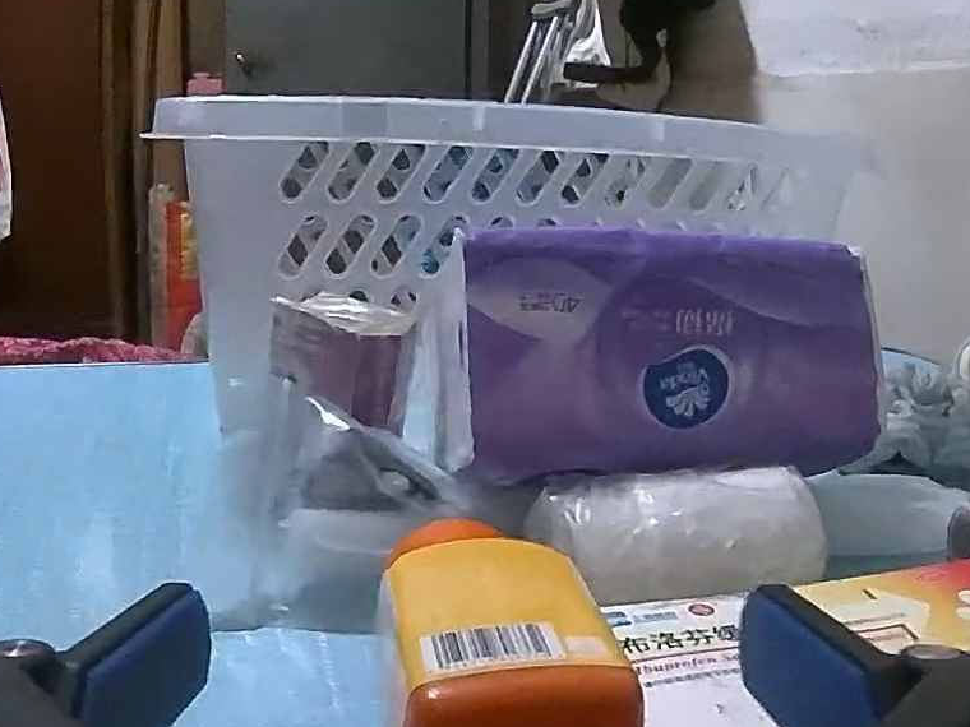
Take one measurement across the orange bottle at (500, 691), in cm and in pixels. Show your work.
True size ~ 3.7 cm
Edge pixels: (395, 700), (639, 681)
Size in pixels = sqrt((639 - 395)**2 + (700 - 681)**2) = 245 px
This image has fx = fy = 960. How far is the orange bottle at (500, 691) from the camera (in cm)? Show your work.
Distance from the camera = focal length * true size / size in pixels = 960 * 3.7 / 245 = 14.5 cm
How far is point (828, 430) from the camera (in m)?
0.252
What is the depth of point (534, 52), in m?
2.049
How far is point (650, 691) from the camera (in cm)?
17.5
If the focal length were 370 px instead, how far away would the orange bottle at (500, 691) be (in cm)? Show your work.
Distance from the camera = focal length * true size / size in pixels = 370 * 3.7 / 245 = 5.6 cm
